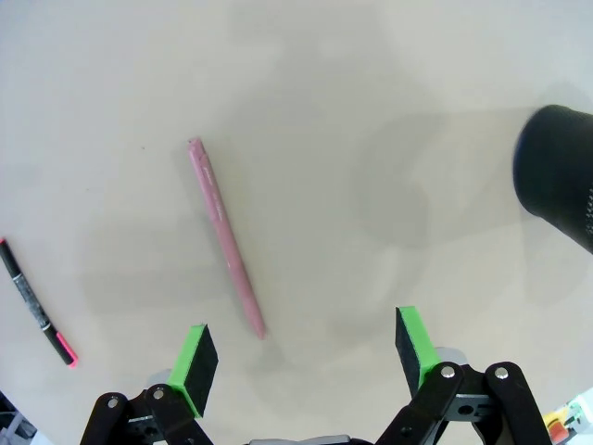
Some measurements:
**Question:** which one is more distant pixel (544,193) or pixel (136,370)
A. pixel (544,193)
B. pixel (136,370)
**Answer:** B.

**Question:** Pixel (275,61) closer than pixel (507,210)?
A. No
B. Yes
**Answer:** B.

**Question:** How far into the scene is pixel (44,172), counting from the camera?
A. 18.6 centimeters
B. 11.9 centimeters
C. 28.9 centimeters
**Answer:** A.

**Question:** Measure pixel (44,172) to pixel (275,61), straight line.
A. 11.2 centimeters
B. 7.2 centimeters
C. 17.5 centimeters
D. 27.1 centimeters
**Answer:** C.

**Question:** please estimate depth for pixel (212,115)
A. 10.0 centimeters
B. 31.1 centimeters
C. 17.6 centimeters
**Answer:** C.

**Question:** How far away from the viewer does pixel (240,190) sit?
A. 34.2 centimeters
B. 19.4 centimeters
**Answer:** B.

